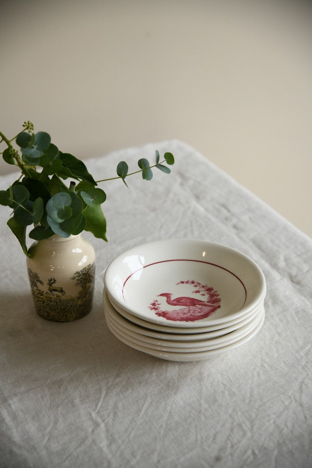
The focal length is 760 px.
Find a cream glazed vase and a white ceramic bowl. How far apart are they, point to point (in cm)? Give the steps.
Cream glazed vase: pixel (62, 277), depth ≈ 78.3 cm
White ceramic bowl: pixel (185, 282), depth ≈ 83.7 cm
Offset in the image plane ≈ 13.0 cm
Depth offset = 83.7 - 78.3 = 5.4 cm
Distance = sqrt(offset in the image plane^2 + depth offset^2) = sqrt(13.0^2 + 5.4^2) = 14.1 cm
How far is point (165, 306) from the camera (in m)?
0.800
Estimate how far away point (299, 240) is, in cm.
96.3
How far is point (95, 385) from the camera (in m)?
0.739
